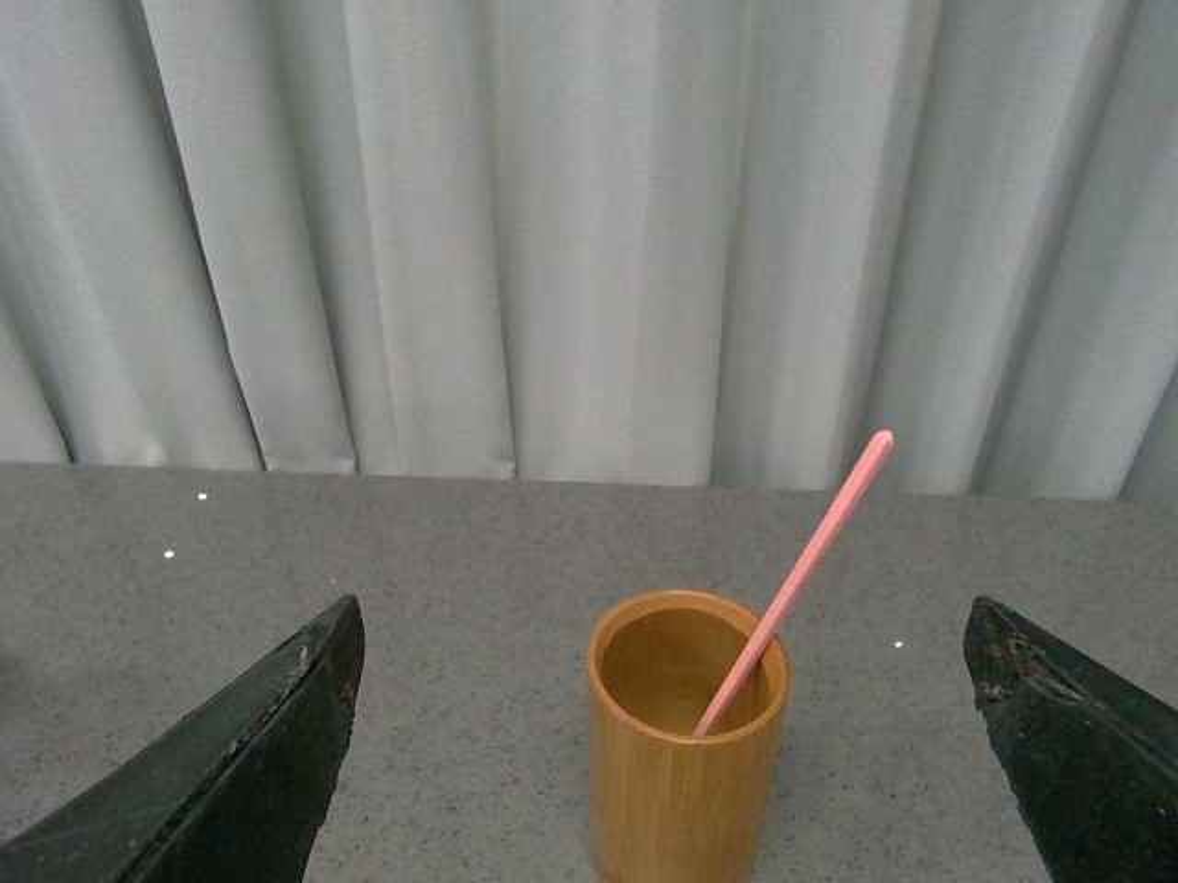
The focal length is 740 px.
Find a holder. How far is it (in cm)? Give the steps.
Location: (685, 760)
Edge pixels: (591, 735), (779, 735)
Size in pixels = 779 - 591 = 188 px
Actual size ≈ 7.4 cm
Distance = focal length · actual size / size in pixels = 740 · 7.4 / 188 = 29.1 cm
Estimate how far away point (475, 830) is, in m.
0.365
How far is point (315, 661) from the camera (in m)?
0.084
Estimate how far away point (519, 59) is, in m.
0.492
